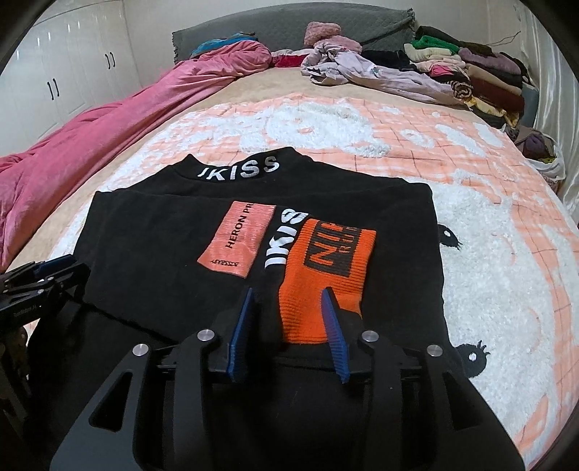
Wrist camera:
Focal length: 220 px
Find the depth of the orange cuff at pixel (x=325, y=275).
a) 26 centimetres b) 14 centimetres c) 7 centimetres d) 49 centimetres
b) 14 centimetres

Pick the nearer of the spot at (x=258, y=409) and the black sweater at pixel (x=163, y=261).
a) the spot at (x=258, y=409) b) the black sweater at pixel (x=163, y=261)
a) the spot at (x=258, y=409)

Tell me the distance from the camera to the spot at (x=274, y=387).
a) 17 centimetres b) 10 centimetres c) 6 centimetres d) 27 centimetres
b) 10 centimetres

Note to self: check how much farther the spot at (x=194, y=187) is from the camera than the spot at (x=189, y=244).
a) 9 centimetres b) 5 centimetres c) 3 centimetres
b) 5 centimetres

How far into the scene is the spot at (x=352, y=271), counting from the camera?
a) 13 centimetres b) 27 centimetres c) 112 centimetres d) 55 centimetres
a) 13 centimetres

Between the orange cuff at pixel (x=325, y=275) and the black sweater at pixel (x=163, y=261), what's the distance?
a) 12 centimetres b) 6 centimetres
a) 12 centimetres

